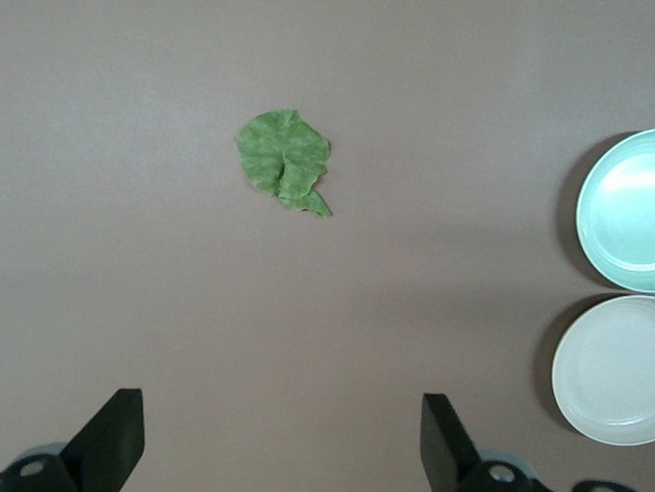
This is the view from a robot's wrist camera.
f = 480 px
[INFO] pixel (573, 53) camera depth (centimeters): 57.2
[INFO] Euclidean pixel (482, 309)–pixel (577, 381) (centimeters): 15.6
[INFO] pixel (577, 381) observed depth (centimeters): 62.1
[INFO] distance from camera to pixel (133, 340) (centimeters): 61.6
